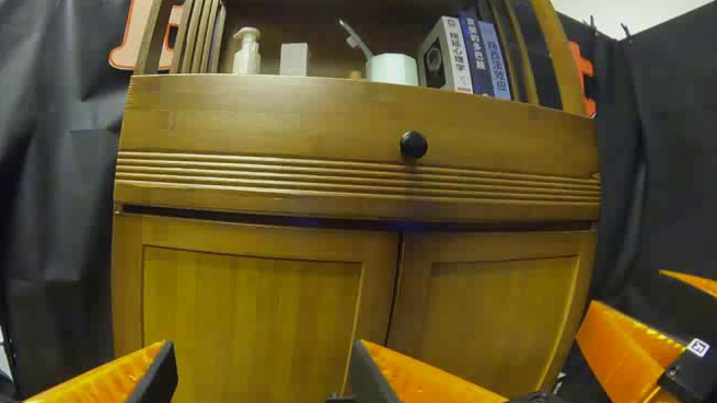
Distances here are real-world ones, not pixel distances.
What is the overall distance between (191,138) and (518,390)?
532 millimetres

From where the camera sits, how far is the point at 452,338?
34.2cm

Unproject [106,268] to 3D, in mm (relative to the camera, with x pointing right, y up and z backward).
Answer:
(-518, -173, -586)

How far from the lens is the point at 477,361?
355 millimetres

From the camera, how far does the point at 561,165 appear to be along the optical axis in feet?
1.206

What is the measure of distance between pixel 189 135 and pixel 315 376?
29.0cm

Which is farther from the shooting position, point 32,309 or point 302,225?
point 32,309

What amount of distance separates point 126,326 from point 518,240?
1.359ft

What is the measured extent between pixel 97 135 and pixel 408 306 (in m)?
0.690

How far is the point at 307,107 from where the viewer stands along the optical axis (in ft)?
0.987

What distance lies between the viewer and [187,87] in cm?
27.6

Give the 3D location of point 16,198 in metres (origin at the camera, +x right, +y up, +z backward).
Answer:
(-0.625, -0.003, -0.421)

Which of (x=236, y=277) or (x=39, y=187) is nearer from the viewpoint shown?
(x=236, y=277)

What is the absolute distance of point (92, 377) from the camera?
0.273ft

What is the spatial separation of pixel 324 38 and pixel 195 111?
1.545ft

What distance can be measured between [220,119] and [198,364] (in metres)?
0.266

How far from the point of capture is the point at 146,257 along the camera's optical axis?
0.266 metres

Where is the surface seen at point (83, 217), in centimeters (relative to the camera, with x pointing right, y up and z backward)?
(-54.4, -4.4, -54.4)

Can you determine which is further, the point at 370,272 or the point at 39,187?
the point at 39,187

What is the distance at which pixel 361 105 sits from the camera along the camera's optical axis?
1.026ft

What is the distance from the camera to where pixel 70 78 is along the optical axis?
0.528 m
